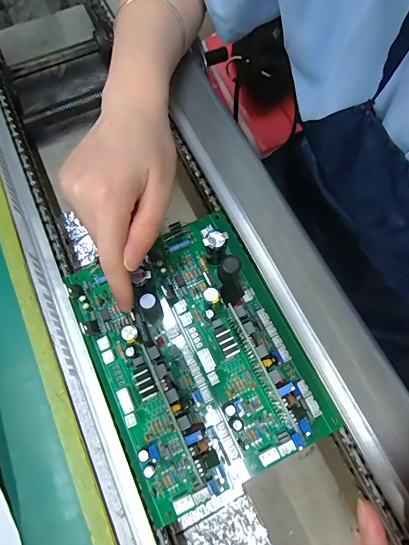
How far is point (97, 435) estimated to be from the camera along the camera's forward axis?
22.4 centimetres

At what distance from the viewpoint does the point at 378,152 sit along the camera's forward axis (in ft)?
0.796

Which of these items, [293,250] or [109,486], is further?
[293,250]

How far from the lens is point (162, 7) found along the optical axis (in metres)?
0.267

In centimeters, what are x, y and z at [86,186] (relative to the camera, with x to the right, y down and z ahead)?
(-7.0, -5.1, 20.8)

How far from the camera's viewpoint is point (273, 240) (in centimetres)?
27.1

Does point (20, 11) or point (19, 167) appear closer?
point (19, 167)

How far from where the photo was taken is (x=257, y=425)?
9.32 inches

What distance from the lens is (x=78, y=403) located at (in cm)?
22.9

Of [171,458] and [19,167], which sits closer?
[171,458]

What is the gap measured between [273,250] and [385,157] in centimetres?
9.6

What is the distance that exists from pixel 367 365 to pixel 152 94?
0.754ft

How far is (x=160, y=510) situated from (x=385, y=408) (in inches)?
6.07

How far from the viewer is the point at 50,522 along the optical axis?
205 mm

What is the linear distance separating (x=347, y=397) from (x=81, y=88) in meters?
0.479

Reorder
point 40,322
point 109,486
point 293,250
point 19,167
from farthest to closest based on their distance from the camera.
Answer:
1. point 19,167
2. point 293,250
3. point 40,322
4. point 109,486

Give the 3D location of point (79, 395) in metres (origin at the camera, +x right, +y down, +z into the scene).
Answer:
(-0.082, 0.080, 0.231)

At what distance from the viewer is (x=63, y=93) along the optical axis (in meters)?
0.466

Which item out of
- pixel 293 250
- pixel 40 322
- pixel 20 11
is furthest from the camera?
pixel 20 11

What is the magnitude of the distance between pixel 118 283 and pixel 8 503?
14.4 cm

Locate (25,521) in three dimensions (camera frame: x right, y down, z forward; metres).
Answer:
(-0.104, 0.145, 0.205)

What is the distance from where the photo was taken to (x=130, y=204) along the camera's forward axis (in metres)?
0.212

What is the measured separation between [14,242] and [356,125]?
10.27 inches
